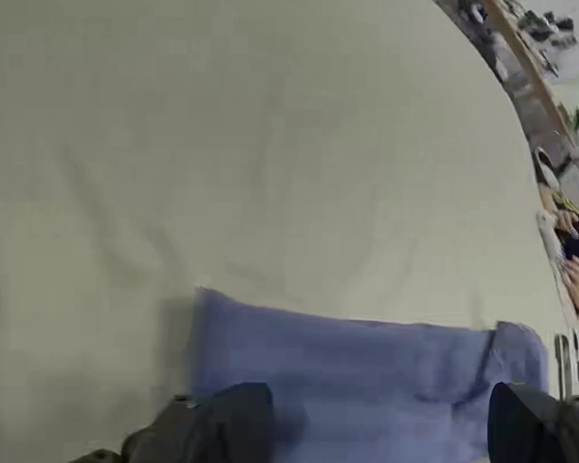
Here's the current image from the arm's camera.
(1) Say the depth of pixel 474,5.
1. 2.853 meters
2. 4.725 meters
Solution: 2.
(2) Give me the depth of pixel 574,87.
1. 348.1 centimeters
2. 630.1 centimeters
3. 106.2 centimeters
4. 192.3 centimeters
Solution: 1.
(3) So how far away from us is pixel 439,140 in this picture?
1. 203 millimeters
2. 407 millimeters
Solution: 2.
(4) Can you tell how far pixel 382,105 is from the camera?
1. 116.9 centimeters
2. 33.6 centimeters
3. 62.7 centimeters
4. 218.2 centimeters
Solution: 2.
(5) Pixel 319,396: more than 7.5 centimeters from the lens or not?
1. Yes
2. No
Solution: 1.
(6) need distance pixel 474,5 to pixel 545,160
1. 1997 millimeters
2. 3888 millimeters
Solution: 2.
